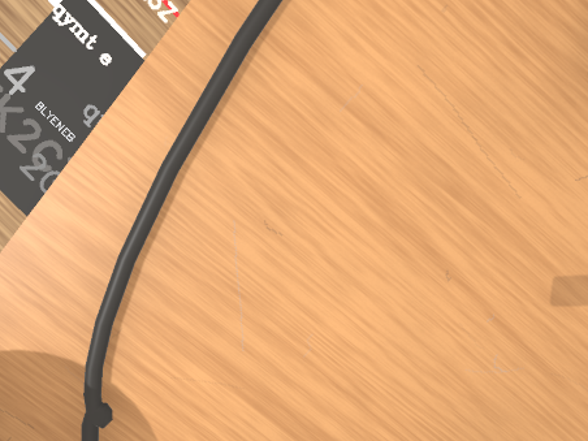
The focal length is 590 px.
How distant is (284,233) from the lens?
0.209 metres

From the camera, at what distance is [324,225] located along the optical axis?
20.8 cm

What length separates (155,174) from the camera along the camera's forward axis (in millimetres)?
206

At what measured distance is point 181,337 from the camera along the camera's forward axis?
0.706 ft

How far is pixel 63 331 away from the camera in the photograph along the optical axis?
0.216 meters

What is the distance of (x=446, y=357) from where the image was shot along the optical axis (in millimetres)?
214

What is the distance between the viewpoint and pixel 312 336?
8.43 inches

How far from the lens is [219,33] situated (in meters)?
0.199

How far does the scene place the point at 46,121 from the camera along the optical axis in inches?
8.08
